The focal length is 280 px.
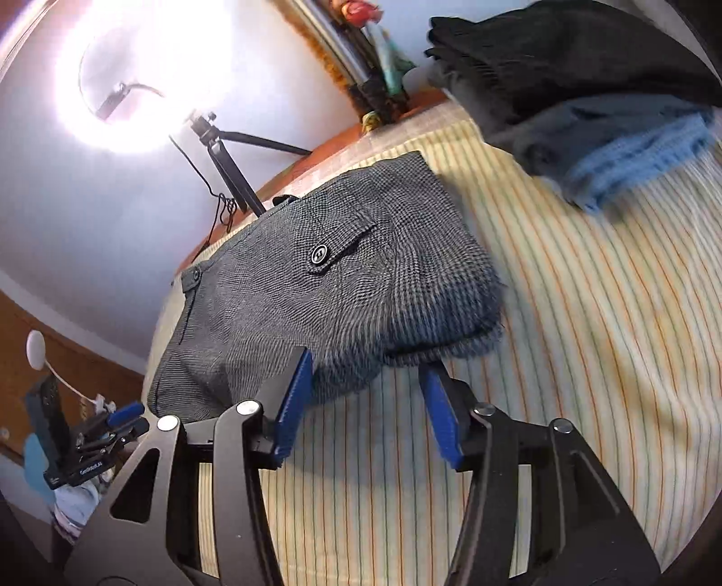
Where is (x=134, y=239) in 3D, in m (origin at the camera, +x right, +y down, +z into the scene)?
(-0.570, -0.116, 0.523)

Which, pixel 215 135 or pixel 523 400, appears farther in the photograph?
pixel 215 135

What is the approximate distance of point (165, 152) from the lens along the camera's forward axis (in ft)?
1.209

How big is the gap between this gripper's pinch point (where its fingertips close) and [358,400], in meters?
0.037

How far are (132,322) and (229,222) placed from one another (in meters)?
0.880

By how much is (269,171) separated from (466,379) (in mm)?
452

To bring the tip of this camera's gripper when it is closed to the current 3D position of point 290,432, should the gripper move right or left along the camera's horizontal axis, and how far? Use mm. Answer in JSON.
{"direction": "left", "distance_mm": 23}

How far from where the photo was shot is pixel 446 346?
0.102m

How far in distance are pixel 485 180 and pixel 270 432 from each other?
196 millimetres

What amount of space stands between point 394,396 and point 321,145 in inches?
15.57

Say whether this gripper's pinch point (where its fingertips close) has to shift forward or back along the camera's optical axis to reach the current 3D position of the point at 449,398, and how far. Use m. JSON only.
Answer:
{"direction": "back", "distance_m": 0.047}

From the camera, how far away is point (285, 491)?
0.142 meters

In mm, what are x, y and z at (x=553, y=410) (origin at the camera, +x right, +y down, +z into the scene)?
(83, 55, 91)

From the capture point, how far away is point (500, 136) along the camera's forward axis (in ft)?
0.472

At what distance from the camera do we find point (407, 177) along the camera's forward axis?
0.172 metres

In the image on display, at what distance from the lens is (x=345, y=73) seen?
27.5 centimetres

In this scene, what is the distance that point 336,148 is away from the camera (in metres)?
0.359

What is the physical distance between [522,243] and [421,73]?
300 mm

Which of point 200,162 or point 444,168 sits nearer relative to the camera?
point 444,168

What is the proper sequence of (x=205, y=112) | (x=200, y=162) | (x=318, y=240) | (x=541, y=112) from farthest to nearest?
(x=200, y=162)
(x=205, y=112)
(x=318, y=240)
(x=541, y=112)

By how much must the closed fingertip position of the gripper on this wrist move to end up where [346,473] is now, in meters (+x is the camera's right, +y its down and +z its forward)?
(-0.010, 0.068, 0.001)

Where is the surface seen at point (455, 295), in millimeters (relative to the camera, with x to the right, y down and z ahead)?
(34, 3, 98)

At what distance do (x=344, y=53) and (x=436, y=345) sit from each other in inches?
12.54

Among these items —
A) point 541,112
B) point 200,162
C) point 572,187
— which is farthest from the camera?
point 200,162

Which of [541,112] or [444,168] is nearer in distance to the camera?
[541,112]

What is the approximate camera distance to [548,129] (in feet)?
0.316

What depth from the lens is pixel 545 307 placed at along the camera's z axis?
0.116 m
